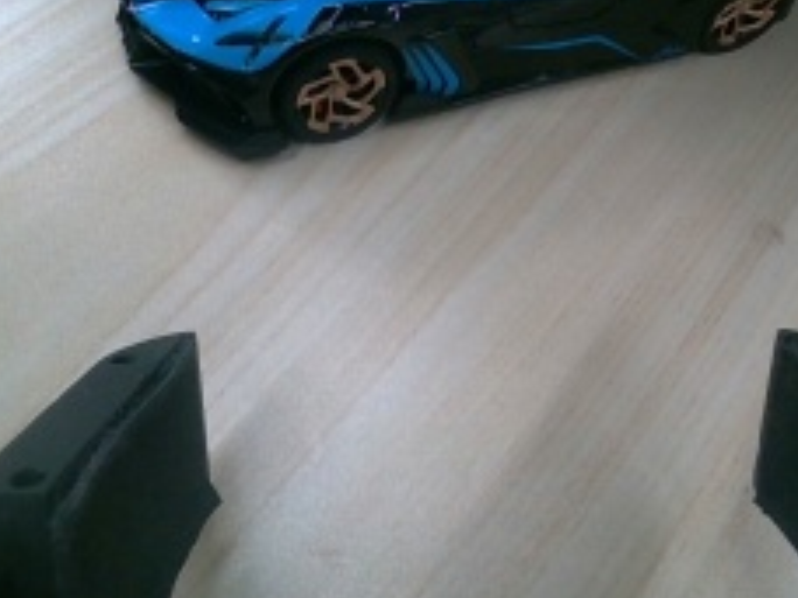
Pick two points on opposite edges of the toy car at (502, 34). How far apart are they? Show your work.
Physical span ≈ 13.4 cm
Edge pixels: (124, 34), (761, 34)
Span in the image = 761 − 124 = 637 px
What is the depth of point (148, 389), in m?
0.080
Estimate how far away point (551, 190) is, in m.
0.146
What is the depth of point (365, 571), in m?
0.109
